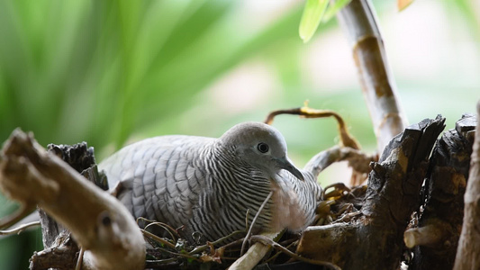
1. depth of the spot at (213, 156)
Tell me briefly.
0.443 meters, roughly.
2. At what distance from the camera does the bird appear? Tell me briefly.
Close to 0.432 meters.
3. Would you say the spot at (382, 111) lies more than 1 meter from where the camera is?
No.
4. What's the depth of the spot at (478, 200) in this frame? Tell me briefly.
Depth: 0.334 meters.
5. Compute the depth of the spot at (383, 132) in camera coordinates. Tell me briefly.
About 0.514 meters.
